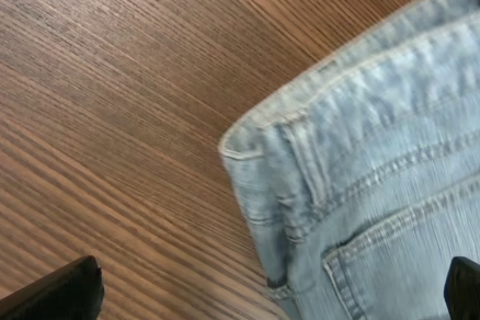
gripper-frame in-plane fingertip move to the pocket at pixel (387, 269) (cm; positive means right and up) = (7.0, -9.4)
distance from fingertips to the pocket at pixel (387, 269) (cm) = 15.1
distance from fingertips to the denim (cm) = 14.4
